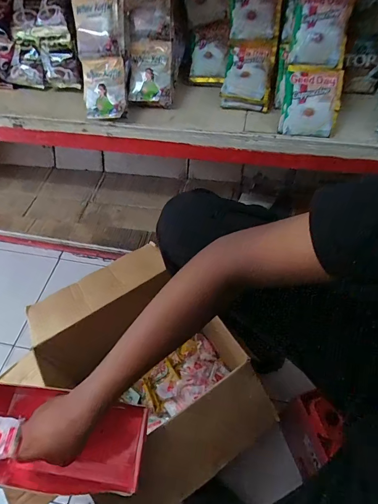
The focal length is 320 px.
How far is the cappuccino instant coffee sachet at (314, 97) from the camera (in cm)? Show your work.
Endpoints: (314, 67), (307, 136)
True size ≈ 12.2 cm
Size in the image = √((314 - 307)² + (136 - 67)²) = 69 px
Distance from the camera = focal length × true size / size in the image = 320 × 12.2 / 69 = 56.6 cm
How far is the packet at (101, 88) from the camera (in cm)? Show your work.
Endpoints: (104, 57), (104, 119)
True size ≈ 11.8 cm
Size in the image = 119 - 57 = 62 px
Distance from the camera = focal length × true size / size in the image = 320 × 11.8 / 62 = 60.9 cm
